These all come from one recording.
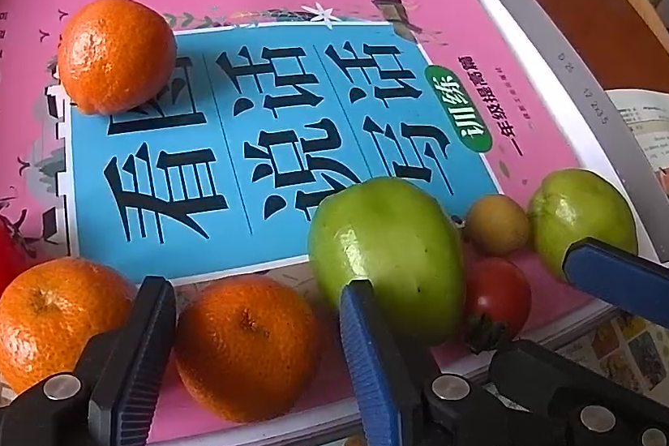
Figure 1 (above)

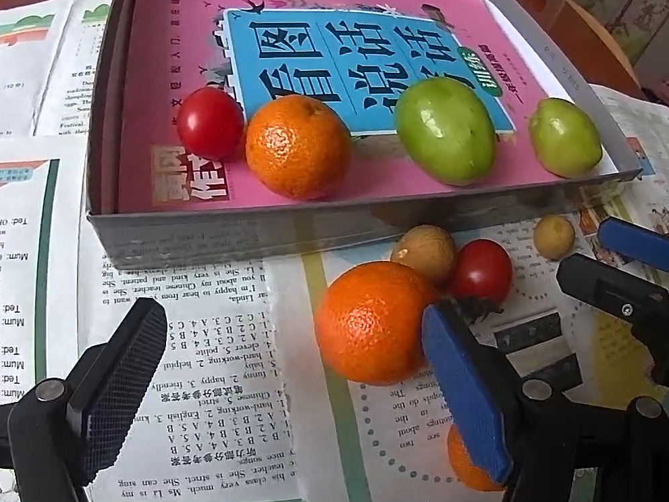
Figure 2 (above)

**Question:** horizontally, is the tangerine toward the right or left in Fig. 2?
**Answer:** right

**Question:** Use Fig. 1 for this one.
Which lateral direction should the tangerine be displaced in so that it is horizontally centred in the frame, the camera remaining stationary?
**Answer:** right

